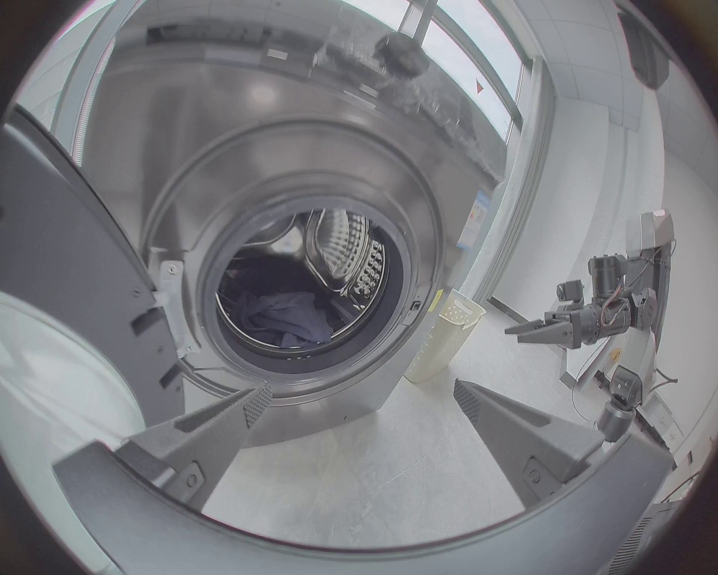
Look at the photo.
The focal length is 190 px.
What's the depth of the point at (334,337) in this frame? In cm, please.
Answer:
41.4 centimetres.
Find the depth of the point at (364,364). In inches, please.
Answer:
15.7 inches.
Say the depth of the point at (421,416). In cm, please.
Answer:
63.6 centimetres.
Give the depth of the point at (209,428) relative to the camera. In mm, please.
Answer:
48 millimetres.
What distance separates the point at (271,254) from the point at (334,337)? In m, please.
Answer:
0.264 metres.
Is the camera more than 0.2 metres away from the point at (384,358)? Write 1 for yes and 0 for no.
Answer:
1
